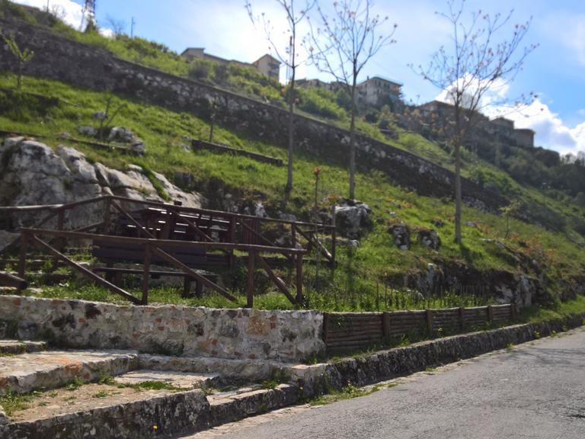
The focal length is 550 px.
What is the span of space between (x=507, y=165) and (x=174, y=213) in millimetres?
71706

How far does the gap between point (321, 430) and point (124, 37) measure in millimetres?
44125

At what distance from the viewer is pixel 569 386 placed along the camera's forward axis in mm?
7635

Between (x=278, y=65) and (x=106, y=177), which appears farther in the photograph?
(x=278, y=65)

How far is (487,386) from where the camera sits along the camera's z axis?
7868mm

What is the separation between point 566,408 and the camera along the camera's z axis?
6341 mm

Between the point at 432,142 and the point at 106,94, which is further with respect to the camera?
the point at 432,142

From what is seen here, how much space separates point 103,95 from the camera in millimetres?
24971

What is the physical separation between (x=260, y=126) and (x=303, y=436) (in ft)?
84.6

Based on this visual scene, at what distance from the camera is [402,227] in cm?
1831

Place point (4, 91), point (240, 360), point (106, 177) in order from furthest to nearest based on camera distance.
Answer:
point (4, 91), point (106, 177), point (240, 360)

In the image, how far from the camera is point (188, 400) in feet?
18.8

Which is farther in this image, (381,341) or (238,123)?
(238,123)

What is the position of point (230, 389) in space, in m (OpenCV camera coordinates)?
(-0.78, 2.14, 6.86)

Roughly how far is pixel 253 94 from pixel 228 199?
2616 centimetres

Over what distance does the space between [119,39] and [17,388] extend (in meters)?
42.5

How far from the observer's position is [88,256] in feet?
36.0

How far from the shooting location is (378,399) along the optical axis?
709 centimetres

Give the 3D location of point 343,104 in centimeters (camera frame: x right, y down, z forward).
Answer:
(562, -1274, 6073)

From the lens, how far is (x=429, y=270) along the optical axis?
53.4ft

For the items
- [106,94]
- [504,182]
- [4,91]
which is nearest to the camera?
[4,91]

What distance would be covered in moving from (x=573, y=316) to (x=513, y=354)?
8.64 m

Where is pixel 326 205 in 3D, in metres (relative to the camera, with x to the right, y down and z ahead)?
(1.19, -0.50, 19.25)
